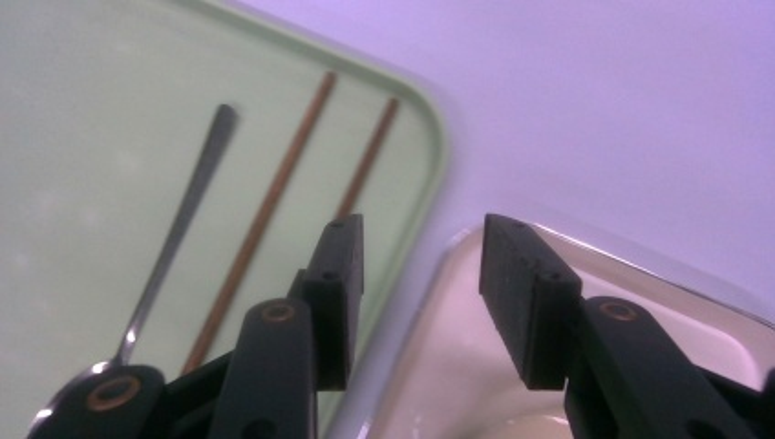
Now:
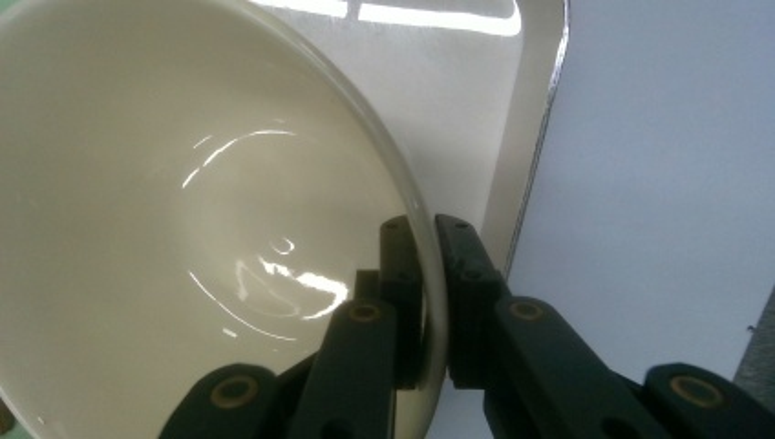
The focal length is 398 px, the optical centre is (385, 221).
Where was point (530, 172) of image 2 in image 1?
out of view
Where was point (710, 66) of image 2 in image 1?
out of view
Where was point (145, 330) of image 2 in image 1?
out of view
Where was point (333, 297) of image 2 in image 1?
out of view
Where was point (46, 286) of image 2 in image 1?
out of view
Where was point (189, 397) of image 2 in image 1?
on the gripper
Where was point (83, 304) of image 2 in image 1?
out of view
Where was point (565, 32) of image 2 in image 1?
out of view
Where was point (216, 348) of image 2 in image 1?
out of view
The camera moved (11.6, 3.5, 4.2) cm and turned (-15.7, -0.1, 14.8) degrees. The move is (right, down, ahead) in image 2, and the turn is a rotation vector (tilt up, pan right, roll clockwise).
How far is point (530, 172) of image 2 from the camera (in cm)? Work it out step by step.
Same point in image 1: out of view, so can't triangulate
Estimated depth: about 13.4 cm
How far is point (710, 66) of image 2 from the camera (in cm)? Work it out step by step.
Same point in image 1: out of view, so can't triangulate
Estimated depth: about 12.2 cm
